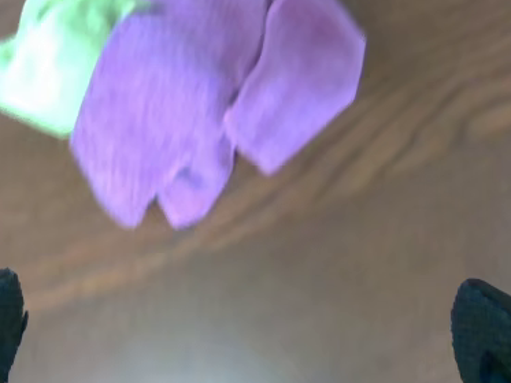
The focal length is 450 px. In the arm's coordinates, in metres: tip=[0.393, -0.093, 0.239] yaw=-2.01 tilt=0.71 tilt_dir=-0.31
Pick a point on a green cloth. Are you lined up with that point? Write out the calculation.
Green cloth: at (39, 64)
Going straight down, the gripper lands at: (274, 284)
Offset right in the picture ≈ -0.157 m
Offset up in the picture ≈ 0.148 m
Picture right, in the arm's axes = (cos(yaw), sin(yaw)) = (cos(-2.01), sin(-2.01)) = (-0.425, -0.905)
Picture up, in the arm's axes = (-sin(yaw), cos(yaw)) = (0.905, -0.425)
Move = offset right × picture right + offset up × picture up = -0.157 × (-0.425, -0.905) + 0.148 × (0.905, -0.425) = (0.201, 0.079) m
Goal = tip + move = (0.393, -0.093) + (0.201, 0.079) = (0.594, -0.014) m
Length of the move = √(0.201² + 0.079²) = 0.216 m
Lined up (within 0.02 m)? 0.216 ≥ 0.02, so no
